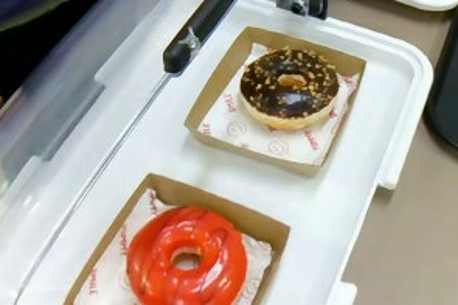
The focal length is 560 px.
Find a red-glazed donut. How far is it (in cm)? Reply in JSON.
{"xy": [179, 294], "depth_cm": 39.5}
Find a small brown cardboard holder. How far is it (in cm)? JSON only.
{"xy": [173, 193], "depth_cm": 45.5}
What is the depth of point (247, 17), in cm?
59.5
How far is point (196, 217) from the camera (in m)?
0.427
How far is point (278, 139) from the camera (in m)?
0.517
